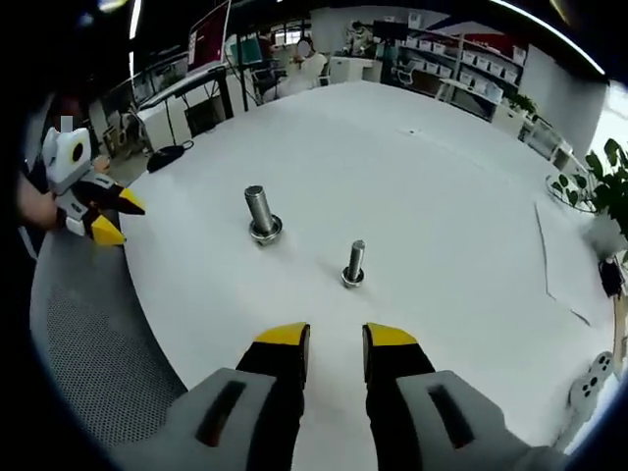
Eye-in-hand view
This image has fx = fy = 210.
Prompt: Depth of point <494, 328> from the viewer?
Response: 15.1 centimeters

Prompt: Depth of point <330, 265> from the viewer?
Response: 20.8 centimeters

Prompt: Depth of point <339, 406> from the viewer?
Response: 12.4 centimeters

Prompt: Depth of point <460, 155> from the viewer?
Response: 36.8 centimeters

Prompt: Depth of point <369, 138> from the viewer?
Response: 38.6 centimeters

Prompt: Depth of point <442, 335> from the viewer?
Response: 15.7 centimeters

